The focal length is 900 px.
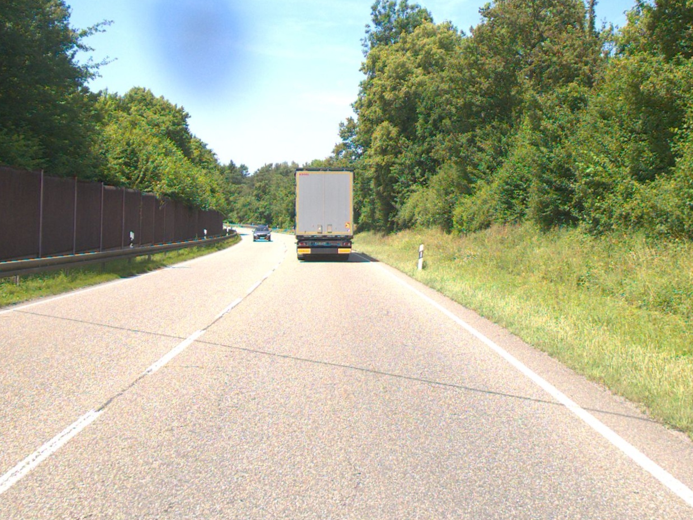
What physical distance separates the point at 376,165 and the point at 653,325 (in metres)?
62.5

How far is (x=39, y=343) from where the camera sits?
12145 mm

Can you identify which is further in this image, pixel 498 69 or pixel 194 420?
pixel 498 69

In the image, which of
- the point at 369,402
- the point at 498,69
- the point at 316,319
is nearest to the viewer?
the point at 369,402

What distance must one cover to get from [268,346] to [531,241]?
2261 cm

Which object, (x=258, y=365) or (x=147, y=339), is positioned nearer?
(x=258, y=365)

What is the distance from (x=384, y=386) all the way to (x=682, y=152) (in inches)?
535

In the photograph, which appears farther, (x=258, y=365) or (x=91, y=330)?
(x=91, y=330)

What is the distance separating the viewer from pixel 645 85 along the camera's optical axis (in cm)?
2128

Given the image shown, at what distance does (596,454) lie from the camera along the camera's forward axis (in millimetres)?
6181

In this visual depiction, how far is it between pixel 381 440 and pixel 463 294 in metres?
13.0

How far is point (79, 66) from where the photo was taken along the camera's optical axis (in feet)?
113

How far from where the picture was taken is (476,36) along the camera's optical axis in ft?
153

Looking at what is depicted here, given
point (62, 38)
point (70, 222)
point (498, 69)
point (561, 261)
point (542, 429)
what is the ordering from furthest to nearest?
point (498, 69) > point (62, 38) > point (70, 222) > point (561, 261) > point (542, 429)

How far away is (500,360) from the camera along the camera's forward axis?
1058 cm

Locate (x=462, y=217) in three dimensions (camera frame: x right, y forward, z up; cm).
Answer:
(608, 4705, 211)

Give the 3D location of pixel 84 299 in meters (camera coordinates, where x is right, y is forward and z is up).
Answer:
(-5.63, 19.56, -0.82)

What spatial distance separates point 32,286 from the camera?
74.0 ft

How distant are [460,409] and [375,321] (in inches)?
289

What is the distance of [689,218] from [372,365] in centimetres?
1217

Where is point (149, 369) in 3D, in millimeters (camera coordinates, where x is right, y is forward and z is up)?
(-2111, 9780, -1113)

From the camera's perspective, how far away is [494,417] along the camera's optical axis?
7.40m

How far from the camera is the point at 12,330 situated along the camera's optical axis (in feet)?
45.3
